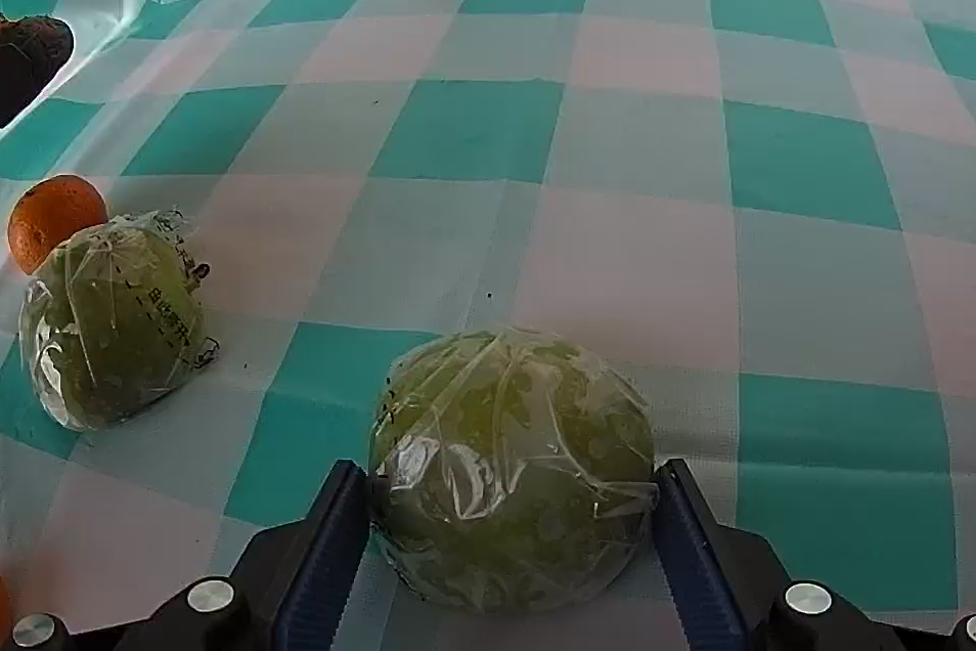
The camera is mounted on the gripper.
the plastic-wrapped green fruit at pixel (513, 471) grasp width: 50 millimetres
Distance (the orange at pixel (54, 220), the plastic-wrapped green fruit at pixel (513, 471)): 170 millimetres
